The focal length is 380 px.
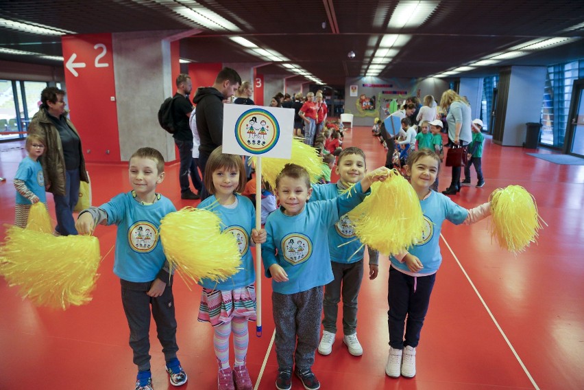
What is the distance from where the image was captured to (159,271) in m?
1.81

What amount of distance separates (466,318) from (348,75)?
20376mm

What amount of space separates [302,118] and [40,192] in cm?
648

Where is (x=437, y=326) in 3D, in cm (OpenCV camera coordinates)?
(98, 88, 256)

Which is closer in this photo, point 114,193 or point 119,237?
point 119,237

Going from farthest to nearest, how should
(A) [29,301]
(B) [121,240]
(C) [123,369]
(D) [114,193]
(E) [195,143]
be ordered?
(D) [114,193] → (E) [195,143] → (A) [29,301] → (C) [123,369] → (B) [121,240]

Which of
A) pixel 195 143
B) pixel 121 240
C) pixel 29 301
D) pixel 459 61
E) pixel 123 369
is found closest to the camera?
pixel 121 240

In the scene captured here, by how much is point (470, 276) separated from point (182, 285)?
8.14 ft

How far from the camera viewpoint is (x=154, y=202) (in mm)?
1796

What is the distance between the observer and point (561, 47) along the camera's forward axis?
29.3ft

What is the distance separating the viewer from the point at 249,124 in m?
1.81

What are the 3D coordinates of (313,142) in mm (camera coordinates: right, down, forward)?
(495, -1202, 8719)

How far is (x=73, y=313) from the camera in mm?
2658

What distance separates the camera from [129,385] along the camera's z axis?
1.98 metres

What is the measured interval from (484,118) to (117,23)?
18.0 metres

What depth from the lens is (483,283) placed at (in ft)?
10.5

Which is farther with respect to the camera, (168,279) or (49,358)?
(49,358)

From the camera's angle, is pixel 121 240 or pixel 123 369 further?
pixel 123 369

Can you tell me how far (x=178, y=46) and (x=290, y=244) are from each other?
772cm

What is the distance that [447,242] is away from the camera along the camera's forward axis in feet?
13.8

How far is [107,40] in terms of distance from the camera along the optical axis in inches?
306

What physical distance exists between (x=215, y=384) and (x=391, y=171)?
55.8 inches

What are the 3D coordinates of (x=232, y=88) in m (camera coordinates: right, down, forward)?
(-0.51, -0.91, 3.26)
